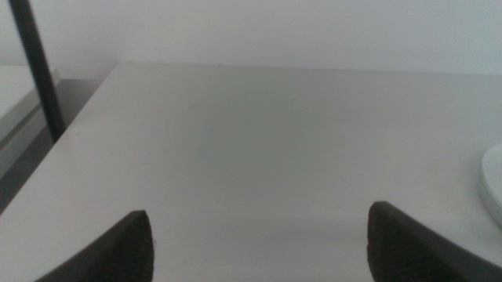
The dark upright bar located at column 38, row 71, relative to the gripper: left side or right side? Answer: left
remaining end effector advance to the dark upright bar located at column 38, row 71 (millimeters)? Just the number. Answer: 296
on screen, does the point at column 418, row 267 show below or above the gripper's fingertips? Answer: below
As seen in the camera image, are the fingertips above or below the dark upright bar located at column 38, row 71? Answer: below
